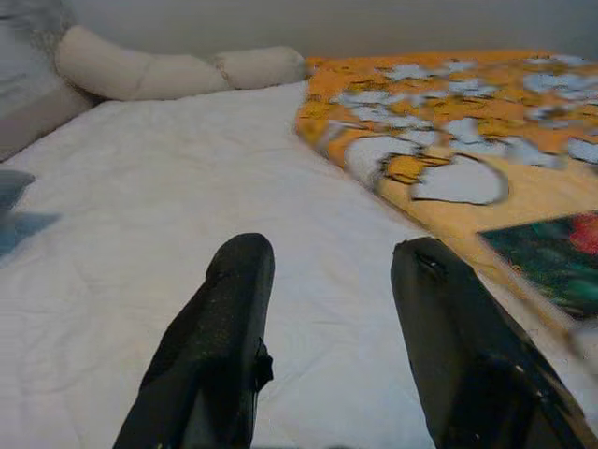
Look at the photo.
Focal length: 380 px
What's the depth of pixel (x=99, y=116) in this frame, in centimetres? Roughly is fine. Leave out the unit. 101
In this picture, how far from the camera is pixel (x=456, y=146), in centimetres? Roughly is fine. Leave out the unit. 64
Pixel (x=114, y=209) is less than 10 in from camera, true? No
